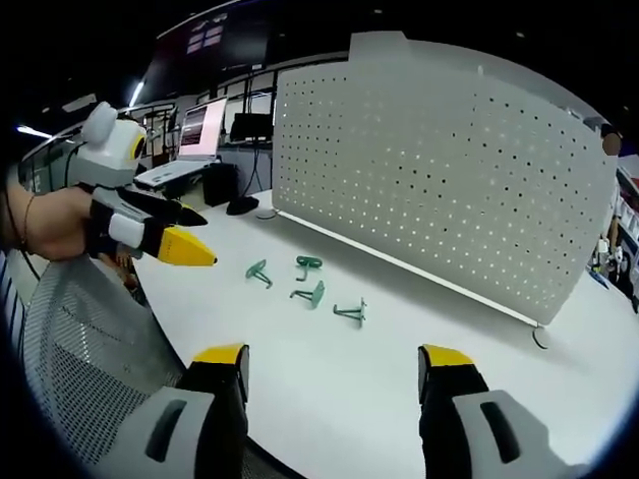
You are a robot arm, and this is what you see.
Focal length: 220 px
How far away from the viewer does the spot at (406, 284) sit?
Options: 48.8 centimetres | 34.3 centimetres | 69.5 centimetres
34.3 centimetres
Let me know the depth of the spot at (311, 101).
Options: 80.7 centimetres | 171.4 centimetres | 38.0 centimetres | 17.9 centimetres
38.0 centimetres
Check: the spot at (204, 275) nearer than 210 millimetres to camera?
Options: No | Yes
No
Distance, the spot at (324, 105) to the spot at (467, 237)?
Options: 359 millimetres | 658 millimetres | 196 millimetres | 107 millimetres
359 millimetres
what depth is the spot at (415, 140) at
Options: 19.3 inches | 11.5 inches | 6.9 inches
11.5 inches
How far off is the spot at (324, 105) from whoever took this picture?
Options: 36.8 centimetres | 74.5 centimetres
36.8 centimetres
